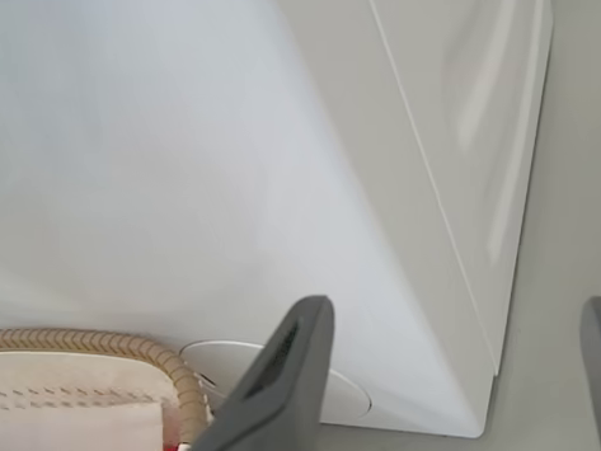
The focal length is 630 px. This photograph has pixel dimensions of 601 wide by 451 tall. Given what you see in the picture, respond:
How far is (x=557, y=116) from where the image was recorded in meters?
0.469

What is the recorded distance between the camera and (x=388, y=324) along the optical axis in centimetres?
26.2

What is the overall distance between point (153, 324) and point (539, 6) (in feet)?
1.160

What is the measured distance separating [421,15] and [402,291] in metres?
0.107

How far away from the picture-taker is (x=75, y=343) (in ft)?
1.186

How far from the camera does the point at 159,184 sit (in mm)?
230

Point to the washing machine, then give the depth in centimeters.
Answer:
(134, 75), 18.6 centimeters

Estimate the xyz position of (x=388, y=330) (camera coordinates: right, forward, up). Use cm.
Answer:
(3.7, 26.7, -4.6)

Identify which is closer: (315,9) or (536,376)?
(315,9)

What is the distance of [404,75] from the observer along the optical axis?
220mm

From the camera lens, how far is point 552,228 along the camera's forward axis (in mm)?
411

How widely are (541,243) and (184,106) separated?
0.296m

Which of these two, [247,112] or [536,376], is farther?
[536,376]

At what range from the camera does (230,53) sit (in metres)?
0.167

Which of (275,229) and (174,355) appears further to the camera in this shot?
(174,355)

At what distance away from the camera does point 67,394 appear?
1.332 ft

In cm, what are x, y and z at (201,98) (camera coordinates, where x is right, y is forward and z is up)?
(-2.8, 18.5, 3.6)

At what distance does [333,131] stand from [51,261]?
0.585 feet
